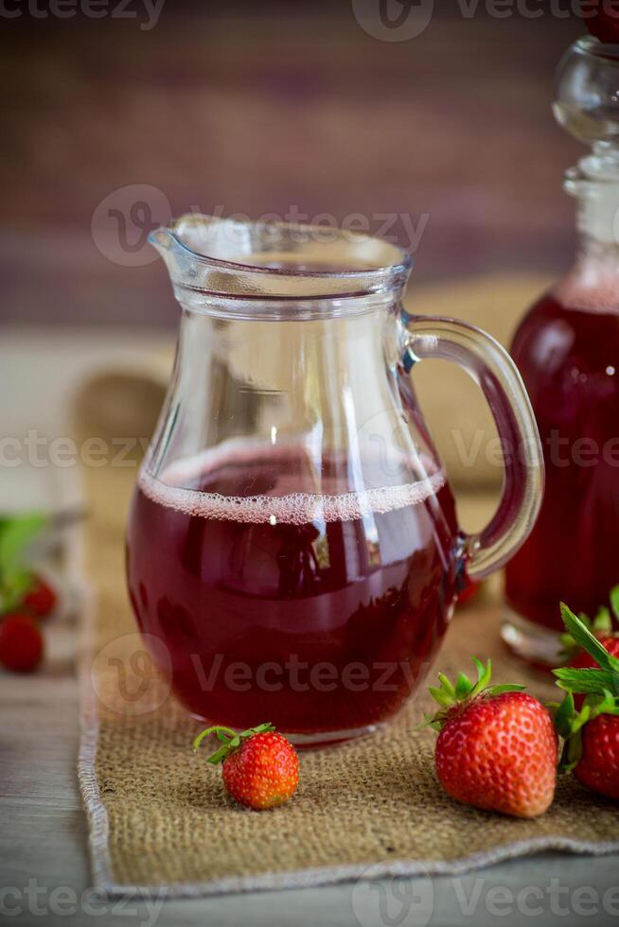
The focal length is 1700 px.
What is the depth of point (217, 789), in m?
0.540
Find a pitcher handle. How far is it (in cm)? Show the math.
Position in the image: (507, 427)
Edges: (454, 319), (521, 544)
Size in pixels = sqrt((521 - 454)**2 + (544 - 319)**2) = 235 px
True size ~ 7.9 cm
Distance from the camera = focal length * true size / size in pixels = 1700 * 7.9 / 235 = 57.1 cm
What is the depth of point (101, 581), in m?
0.726
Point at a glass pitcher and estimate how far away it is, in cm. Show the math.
Position in the image: (309, 483)
Edges: (309, 226), (309, 741)
Size in pixels = 741 - 226 = 515 px
True size ~ 16.8 cm
Distance from the camera = focal length * true size / size in pixels = 1700 * 16.8 / 515 = 55.5 cm
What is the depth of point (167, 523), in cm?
56.0
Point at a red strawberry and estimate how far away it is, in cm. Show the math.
Position in the image: (495, 746)
Edges: (440, 674), (537, 814)
Size in pixels = sqrt((537 - 440)**2 + (814 - 674)**2) = 170 px
True size ~ 5.1 cm
Distance from the camera = focal length * true size / size in pixels = 1700 * 5.1 / 170 = 51.0 cm
